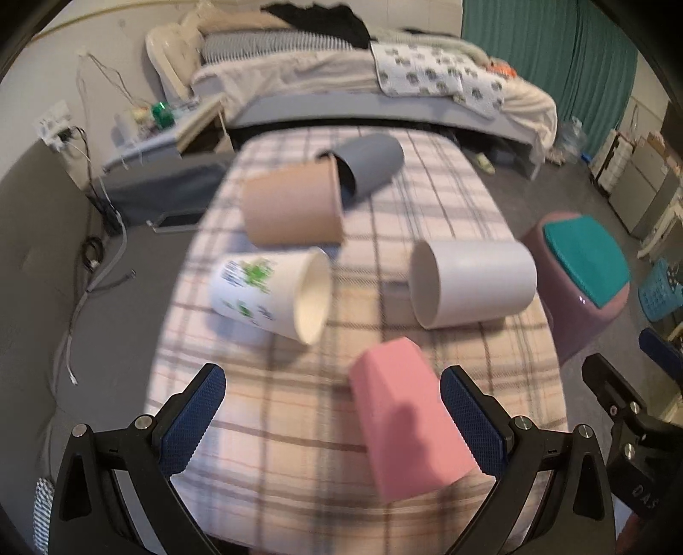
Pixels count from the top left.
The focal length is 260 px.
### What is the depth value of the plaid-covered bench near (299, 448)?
~17 cm.

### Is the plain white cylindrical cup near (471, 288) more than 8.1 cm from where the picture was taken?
Yes.

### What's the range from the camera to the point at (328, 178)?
~20 cm.

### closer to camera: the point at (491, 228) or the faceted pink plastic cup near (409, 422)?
The faceted pink plastic cup near (409, 422).

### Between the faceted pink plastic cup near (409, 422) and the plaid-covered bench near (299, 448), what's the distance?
~9 cm.

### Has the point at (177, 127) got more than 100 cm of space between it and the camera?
No.

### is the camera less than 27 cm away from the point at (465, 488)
Yes.

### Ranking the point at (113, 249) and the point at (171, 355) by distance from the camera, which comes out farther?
The point at (113, 249).

